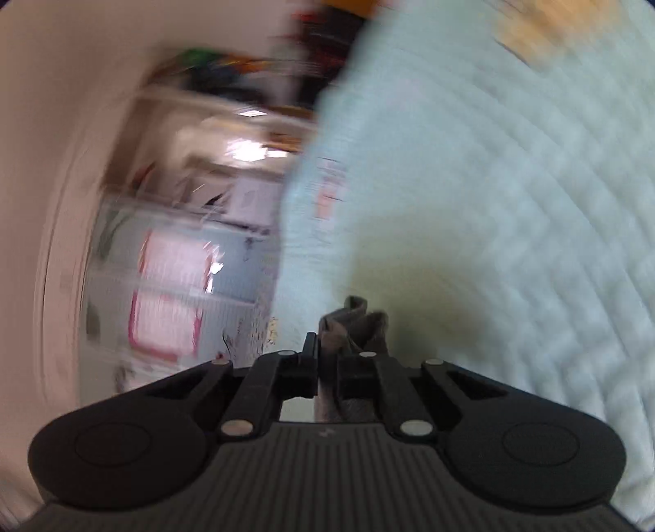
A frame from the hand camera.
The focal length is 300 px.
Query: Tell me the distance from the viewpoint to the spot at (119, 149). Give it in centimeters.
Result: Looks like 207.5cm.
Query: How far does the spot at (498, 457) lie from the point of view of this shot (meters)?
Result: It's roughly 0.043m from the lens.
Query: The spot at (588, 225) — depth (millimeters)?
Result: Close to 74mm.
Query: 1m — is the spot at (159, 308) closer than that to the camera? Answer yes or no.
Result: No
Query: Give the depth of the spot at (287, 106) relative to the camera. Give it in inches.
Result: Its depth is about 94.4in.
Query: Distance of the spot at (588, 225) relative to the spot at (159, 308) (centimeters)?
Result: My estimate is 255.6cm.
